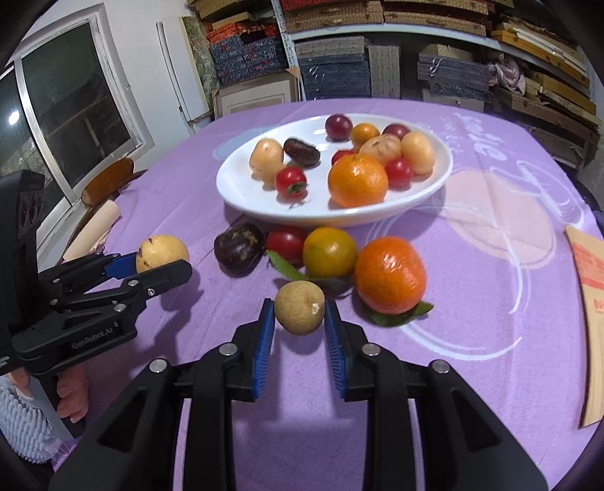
> What depth does the camera see the yellow-orange tomato at (329, 252) at? Use cm.
~14.1 centimetres
> What depth does the camera see the wooden chair at (110, 181) at? Use cm.
~76.6 centimetres
> What depth does the camera see the red tomato at (285, 241) at? Use cm.
~16.6 centimetres
> What depth does the camera see the small tan longan at (299, 311) at? Use cm.
~11.1 centimetres
> What depth does the camera see the dark brown fruit at (238, 247) at? Use cm.
~17.9 centimetres
> What depth does the camera see the mandarin at (389, 274) at? Use cm.
~11.7 centimetres
> Need the farther of the spot at (300, 134) and the spot at (342, 267) from the camera.
the spot at (300, 134)
> How much distance separates the camera from the spot at (121, 385)? Use cm.
~12.8 centimetres
